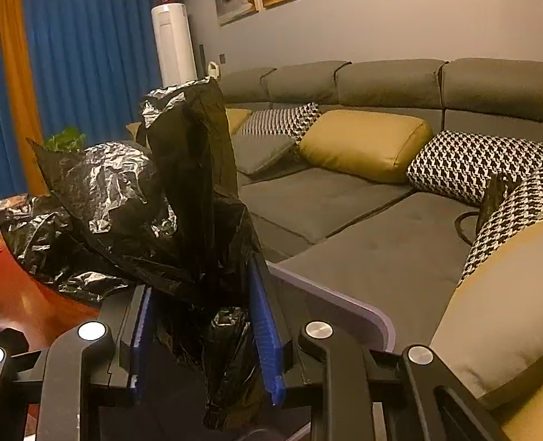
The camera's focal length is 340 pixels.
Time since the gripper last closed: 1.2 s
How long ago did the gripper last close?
1.2 s

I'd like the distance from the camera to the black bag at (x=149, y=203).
The black bag at (x=149, y=203) is at a depth of 0.109 meters.

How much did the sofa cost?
Can't tell from the photo.

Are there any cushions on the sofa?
Yes, there are.

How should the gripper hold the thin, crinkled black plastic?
Gently but firmly, to avoid tearing it.

